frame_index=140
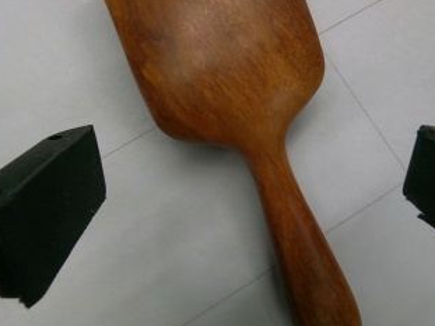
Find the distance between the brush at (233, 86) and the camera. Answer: 12.6 cm
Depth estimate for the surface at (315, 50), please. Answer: 13.1 cm
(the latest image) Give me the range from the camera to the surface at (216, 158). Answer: 16.1 cm
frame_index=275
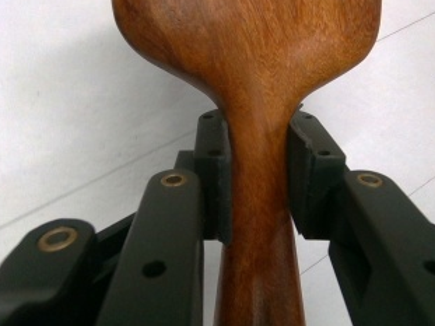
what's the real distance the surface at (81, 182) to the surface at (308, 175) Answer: 11.8 cm
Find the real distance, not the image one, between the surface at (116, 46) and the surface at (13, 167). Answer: 8.3 cm
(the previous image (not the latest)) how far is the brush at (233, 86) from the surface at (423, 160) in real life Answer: 7.5 cm
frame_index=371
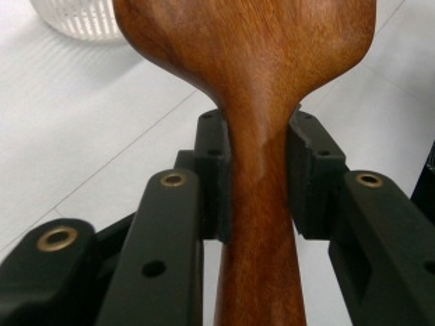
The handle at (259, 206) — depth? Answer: 9.1 cm
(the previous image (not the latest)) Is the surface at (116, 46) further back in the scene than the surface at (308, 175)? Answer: Yep
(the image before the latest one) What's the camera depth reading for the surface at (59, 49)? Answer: 17.1 cm
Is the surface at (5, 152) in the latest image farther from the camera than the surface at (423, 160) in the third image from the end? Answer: Yep
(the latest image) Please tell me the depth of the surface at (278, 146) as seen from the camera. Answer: 9.5 cm
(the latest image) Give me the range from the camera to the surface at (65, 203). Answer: 20.9 cm
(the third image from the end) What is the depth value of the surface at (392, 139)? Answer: 15.7 cm
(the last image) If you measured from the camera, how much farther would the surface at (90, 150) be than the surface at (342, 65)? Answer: 14.0 cm
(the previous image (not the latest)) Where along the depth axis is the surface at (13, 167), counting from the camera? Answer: 15.3 cm
